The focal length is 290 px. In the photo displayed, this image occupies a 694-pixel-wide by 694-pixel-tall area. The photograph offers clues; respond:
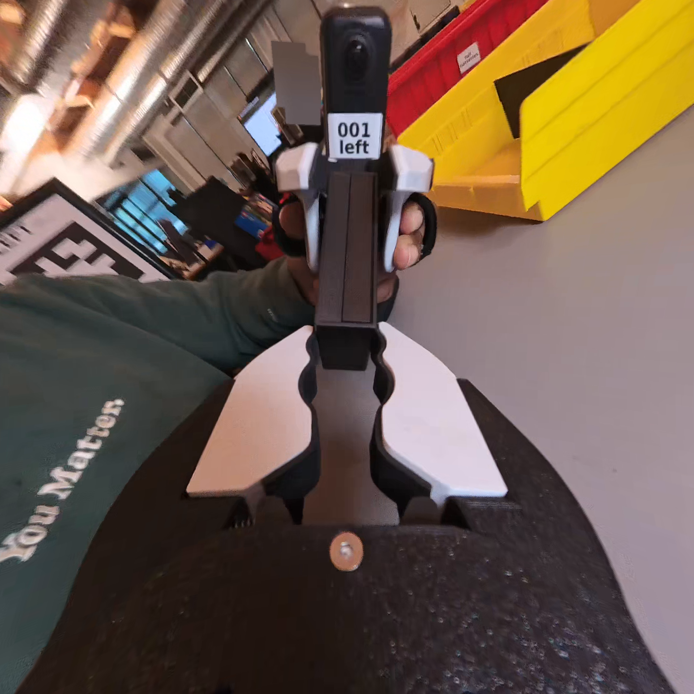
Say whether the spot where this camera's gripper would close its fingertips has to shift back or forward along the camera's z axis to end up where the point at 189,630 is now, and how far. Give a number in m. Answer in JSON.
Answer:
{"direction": "back", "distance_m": 0.103}

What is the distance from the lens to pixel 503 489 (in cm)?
6.3

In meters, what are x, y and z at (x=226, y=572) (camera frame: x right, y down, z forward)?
(-0.019, 0.036, 0.047)

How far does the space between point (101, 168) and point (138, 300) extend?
21.754ft

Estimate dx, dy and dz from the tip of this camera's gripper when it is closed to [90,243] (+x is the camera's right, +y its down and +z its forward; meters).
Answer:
(-0.537, -0.208, 0.465)

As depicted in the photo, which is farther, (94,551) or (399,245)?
(399,245)

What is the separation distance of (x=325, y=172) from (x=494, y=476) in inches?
5.22

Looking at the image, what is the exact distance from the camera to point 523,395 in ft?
0.589

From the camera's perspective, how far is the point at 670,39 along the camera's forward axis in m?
0.207

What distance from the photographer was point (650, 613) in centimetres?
10.4

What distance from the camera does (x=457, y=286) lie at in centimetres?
28.1

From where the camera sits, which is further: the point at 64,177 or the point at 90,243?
the point at 64,177

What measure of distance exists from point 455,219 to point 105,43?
604.2 cm

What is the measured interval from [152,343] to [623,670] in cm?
39.3

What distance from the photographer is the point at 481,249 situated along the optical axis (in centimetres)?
29.6

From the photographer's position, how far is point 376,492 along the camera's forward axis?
0.197m

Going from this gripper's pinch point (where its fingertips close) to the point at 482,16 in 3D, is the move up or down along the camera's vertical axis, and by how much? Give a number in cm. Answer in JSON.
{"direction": "up", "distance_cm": 60.9}

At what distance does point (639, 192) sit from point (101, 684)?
0.355 metres

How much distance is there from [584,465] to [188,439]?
17.3 centimetres

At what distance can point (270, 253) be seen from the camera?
1.061 metres

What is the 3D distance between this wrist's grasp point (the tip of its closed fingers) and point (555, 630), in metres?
0.118

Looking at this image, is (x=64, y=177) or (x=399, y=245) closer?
(x=399, y=245)

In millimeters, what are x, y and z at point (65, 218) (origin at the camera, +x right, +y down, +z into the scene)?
(-565, -258, 584)

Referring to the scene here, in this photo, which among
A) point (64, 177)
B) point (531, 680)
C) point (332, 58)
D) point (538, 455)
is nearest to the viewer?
point (531, 680)

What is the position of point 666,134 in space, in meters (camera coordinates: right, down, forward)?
(0.269, -0.179, 0.245)

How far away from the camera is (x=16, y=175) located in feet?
11.362

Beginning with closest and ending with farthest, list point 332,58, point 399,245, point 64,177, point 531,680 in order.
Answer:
point 531,680 < point 399,245 < point 332,58 < point 64,177
